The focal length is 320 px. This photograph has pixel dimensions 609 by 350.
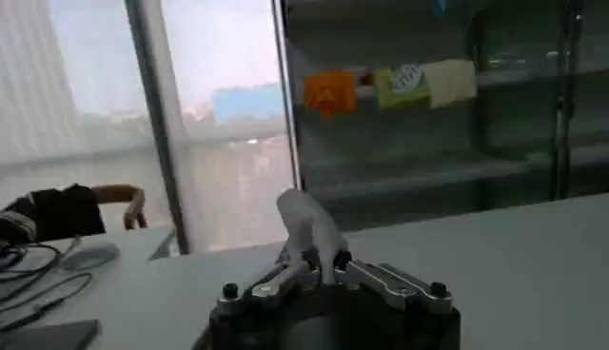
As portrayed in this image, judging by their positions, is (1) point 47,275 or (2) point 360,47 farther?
(2) point 360,47

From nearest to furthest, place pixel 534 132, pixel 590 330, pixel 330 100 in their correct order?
pixel 590 330, pixel 330 100, pixel 534 132

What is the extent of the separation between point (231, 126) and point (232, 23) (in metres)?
0.519

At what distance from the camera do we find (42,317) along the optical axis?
47.7 centimetres

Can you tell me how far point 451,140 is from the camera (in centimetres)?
159.0

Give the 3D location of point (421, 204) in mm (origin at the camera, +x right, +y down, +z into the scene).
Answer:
(594, 134, 1612)

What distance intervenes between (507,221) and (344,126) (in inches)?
38.91

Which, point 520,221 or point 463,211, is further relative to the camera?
point 463,211

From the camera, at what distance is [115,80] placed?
165.2 cm

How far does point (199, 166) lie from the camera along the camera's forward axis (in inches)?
68.87

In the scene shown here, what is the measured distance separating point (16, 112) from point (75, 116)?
0.296m

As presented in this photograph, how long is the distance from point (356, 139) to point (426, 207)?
51.5 centimetres

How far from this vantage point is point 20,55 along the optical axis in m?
1.604

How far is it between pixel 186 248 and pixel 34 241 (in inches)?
27.91

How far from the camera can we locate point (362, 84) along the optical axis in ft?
3.824

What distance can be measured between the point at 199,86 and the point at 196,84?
1.8 cm

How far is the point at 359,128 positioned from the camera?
153.6 cm

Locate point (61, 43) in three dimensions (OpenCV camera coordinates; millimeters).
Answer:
(-1255, -698, 1601)

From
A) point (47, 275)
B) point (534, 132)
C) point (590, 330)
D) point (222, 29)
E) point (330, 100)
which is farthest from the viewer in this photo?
point (222, 29)

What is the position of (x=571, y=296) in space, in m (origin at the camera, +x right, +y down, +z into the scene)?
(0.336, 0.148, 0.394)

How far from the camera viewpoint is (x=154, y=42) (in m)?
1.607

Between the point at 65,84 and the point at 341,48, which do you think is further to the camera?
the point at 65,84

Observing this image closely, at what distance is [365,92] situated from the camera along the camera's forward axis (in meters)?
1.147
